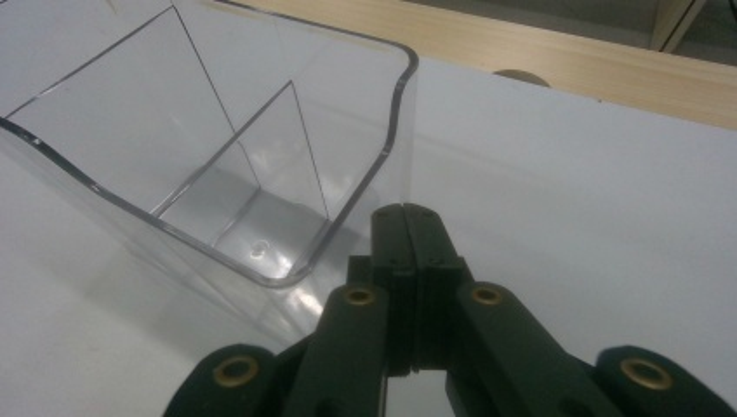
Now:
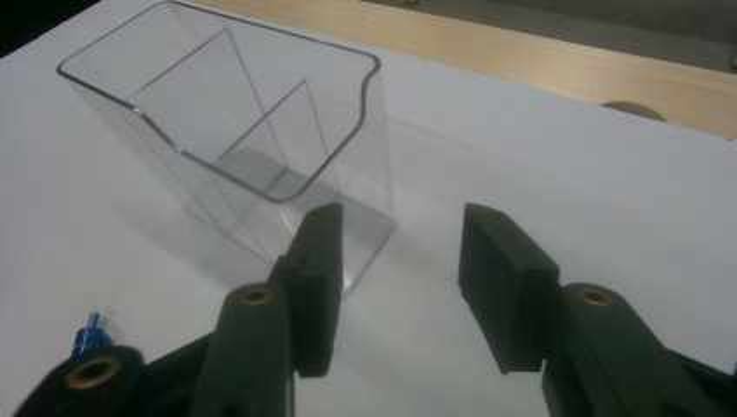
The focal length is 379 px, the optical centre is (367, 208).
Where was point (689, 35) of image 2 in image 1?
[612, 26]
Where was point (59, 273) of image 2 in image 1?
out of view
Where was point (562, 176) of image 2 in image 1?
[441, 142]
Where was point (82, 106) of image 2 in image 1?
out of view
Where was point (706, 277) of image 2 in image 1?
[570, 235]
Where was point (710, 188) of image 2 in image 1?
[581, 148]
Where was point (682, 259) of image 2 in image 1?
[549, 219]
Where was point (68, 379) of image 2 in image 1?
on the gripper
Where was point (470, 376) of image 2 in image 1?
hidden
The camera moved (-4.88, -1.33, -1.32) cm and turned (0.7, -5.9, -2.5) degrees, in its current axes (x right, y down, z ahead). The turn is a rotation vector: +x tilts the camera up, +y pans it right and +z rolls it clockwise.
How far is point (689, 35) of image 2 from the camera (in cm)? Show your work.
In image 1: (612, 26)
Lens distortion: small
With the camera's turn undone = (612, 26) rotated by (-0.7, 5.9, 2.5) degrees = (678, 30)
Shift in x = 678 - 689 = -11 px
Pixels from centre = 678 - 367 = 311 px
Depth = (focal length · move right - pixels from centre · move ahead) / shift = (379 · (-4.88) - 311 · (-1.32)) / (-11) = (-1849.52 - (-410.52)) / (-11) = -1439 / (-11) = 130.8 cm
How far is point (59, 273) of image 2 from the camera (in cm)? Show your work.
In image 1: out of view, so can't triangulate
Estimated depth ≈ 22.0 cm
